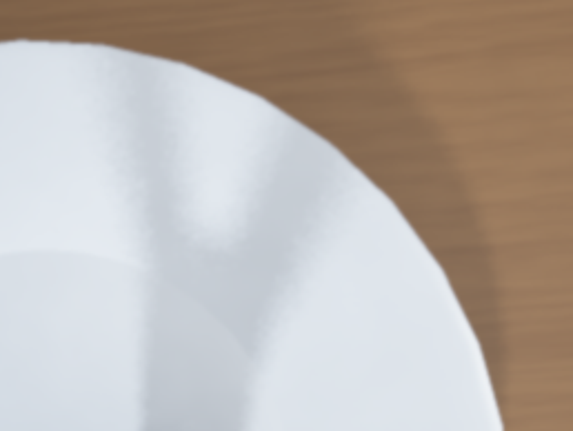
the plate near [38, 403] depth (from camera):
15.6 centimeters
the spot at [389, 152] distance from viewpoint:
17.4 centimeters
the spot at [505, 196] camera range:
17.6 centimeters
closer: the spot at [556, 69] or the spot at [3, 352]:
the spot at [3, 352]
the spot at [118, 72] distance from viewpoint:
15.2 centimeters
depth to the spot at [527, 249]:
17.6 centimeters
